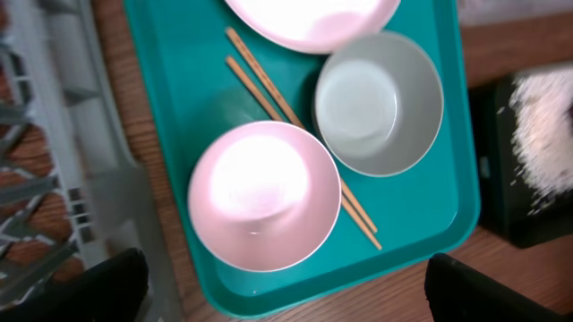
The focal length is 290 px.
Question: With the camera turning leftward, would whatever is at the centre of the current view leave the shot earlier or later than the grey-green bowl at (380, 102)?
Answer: later

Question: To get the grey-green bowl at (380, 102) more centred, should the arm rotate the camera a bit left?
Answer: no

